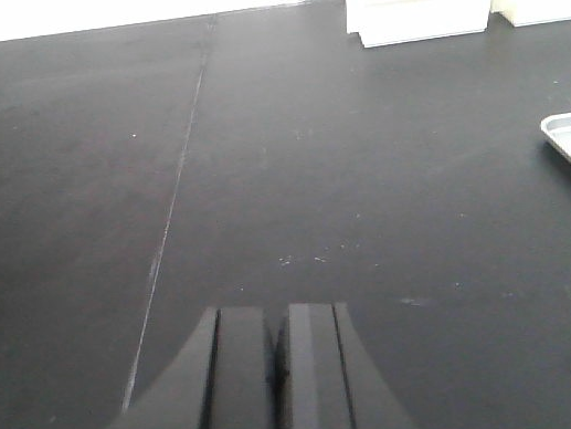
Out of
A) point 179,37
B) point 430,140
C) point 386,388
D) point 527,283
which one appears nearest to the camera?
point 386,388

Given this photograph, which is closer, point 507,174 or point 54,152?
point 507,174

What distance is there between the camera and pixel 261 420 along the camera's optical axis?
0.082m

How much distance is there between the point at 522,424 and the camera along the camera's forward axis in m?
0.235

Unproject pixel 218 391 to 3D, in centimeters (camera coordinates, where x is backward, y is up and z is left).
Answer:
(-8.8, -2.9, 1.1)

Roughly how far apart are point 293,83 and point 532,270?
1.034ft

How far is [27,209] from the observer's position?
0.416 meters

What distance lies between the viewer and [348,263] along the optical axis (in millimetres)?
325

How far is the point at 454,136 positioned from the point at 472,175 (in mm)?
54

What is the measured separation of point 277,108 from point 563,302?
0.300m

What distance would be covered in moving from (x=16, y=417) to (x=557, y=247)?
30.1cm

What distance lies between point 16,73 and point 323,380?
694 millimetres

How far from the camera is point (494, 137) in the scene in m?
0.415

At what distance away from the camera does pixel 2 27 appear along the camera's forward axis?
0.762 meters

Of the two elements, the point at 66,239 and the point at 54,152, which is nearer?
the point at 66,239

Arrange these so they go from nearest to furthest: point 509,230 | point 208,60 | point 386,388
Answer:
point 386,388
point 509,230
point 208,60

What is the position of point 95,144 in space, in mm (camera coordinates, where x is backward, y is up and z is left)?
(-491, 64, 172)

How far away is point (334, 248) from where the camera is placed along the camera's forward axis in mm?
338

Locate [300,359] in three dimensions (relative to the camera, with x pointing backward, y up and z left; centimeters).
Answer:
(-9.4, -2.5, -0.3)

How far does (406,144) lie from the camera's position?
16.67 inches

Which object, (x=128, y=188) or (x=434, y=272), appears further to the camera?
(x=128, y=188)

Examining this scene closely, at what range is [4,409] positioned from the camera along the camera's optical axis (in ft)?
0.889

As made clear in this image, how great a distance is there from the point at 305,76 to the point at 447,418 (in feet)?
1.273
